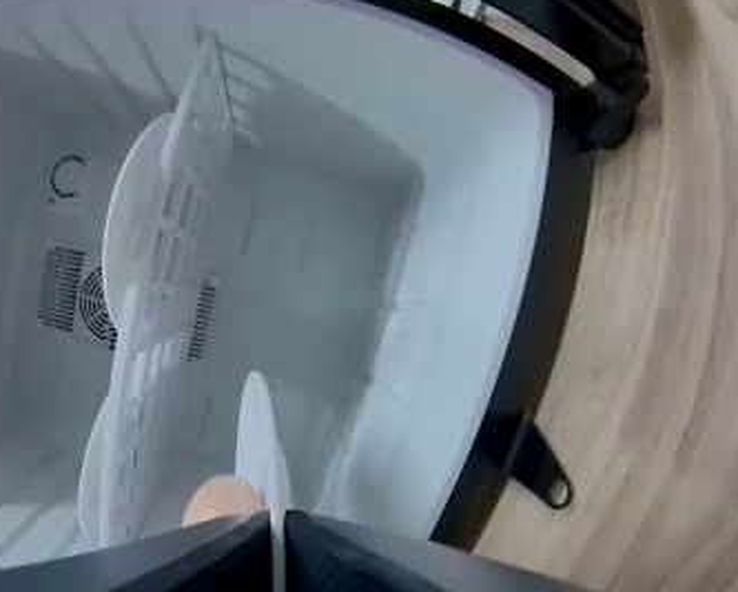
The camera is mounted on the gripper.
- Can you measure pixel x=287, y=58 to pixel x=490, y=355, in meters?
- 0.18 meters
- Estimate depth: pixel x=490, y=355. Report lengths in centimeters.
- 16 centimeters
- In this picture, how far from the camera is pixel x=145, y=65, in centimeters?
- 17 centimeters
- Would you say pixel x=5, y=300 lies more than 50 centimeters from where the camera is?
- no
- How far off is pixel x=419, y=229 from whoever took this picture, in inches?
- 10 inches
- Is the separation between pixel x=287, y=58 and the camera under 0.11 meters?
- no
